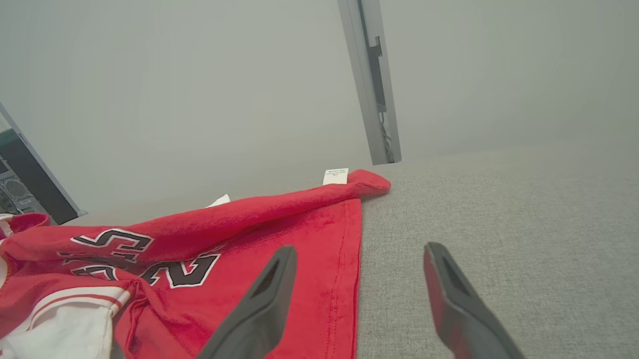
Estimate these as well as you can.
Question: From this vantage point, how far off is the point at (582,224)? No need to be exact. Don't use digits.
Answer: twenty-two centimetres

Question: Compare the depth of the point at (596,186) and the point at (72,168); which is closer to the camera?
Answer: the point at (596,186)

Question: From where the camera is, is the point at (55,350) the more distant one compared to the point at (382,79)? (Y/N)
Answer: N

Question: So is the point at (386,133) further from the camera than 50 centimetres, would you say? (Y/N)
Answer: Y

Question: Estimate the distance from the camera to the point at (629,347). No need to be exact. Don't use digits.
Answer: thirteen centimetres

